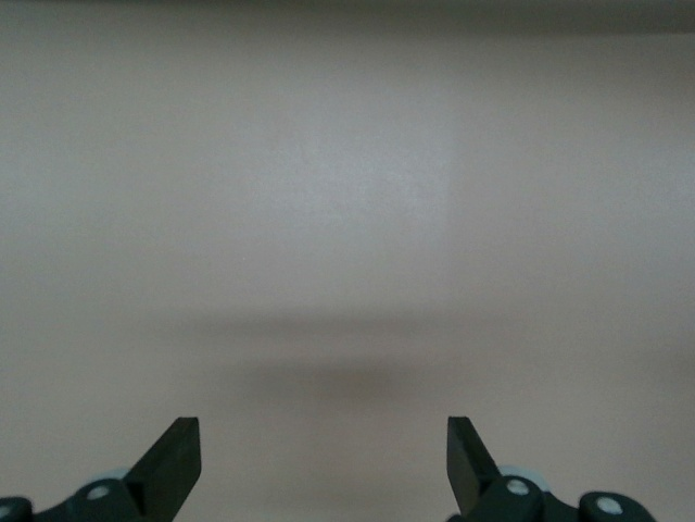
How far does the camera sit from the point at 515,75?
56.4 cm

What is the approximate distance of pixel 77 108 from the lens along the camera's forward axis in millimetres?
550

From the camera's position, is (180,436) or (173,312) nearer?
(180,436)

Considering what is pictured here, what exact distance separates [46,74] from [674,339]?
0.926 meters

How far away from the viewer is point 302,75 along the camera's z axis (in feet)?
1.825

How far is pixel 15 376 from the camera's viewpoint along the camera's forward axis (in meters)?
0.564

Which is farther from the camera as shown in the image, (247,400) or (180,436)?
(247,400)

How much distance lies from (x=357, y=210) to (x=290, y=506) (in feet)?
1.376

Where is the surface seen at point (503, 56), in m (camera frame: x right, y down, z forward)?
(0.205, -0.282, 0.562)

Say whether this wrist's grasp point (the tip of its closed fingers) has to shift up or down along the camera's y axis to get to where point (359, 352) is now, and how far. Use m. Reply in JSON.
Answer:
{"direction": "down", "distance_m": 0.056}

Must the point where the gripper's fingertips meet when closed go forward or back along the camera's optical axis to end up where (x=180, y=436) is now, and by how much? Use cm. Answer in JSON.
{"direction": "back", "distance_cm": 2.9}

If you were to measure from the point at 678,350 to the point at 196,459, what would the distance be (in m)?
0.679

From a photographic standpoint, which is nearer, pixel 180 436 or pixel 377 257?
pixel 180 436

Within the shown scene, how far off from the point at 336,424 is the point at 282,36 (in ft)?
1.728

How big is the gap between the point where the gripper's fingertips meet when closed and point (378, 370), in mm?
423

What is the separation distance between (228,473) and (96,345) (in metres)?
0.251

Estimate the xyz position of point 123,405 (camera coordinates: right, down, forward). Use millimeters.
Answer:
(-310, 190, 569)

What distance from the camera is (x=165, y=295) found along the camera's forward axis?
56.5 centimetres

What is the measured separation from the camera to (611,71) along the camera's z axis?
22.32 inches

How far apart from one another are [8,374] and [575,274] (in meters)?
0.784

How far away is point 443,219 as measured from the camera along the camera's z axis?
22.44 inches

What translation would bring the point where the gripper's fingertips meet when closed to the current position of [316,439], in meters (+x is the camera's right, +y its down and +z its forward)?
(-0.037, 0.178, 0.415)

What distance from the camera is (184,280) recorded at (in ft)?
1.852

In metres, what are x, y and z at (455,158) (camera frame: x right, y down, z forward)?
(0.141, -0.145, 0.567)

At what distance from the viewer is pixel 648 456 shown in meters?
0.592
